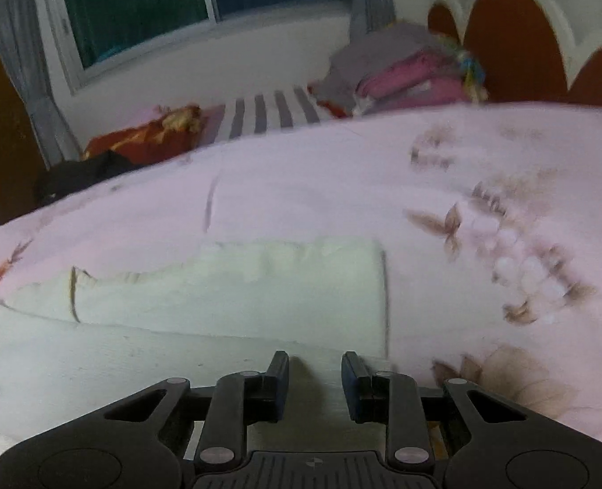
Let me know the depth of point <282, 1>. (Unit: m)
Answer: 1.42 metres.
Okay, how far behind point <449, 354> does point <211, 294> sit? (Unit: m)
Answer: 0.06 metres.
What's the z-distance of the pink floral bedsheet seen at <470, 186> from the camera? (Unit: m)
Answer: 0.28 metres.
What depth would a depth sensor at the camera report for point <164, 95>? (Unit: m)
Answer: 1.60 metres.
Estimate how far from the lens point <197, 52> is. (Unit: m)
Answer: 1.50 metres.
